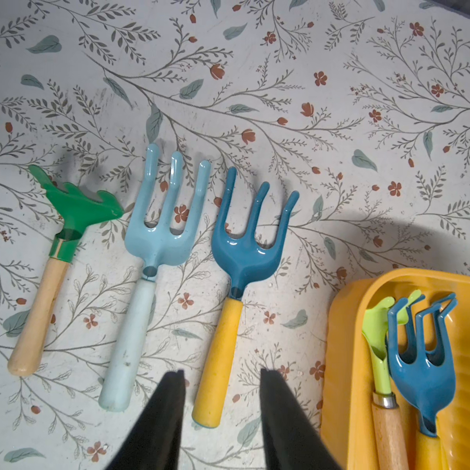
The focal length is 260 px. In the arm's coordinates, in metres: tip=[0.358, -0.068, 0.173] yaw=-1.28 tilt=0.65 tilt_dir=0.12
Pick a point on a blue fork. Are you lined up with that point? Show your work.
Blue fork: at (248, 261)
Where the gripper would land if it went straight down: (197, 322)
Gap right in the picture ~ 0.049 m
Gap up in the picture ~ 0.053 m
Picture right, in the arm's axes = (cos(yaw), sin(yaw)) = (cos(-1.28), sin(-1.28)) = (0.287, -0.958)
Picture up, in the arm's axes = (-sin(yaw), cos(yaw)) = (0.958, 0.287)
Move = gap right * picture right + gap up * picture up = 0.049 * (0.287, -0.958) + 0.053 * (0.958, 0.287) = (0.065, -0.032) m
Target = tip + move = (0.358, -0.068) + (0.065, -0.032) = (0.423, -0.100) m
Distance to move = sqrt(0.065**2 + (-0.032)**2) = 0.072 m
Lined up (within 0.02 m)? 0.072 >= 0.02, so no
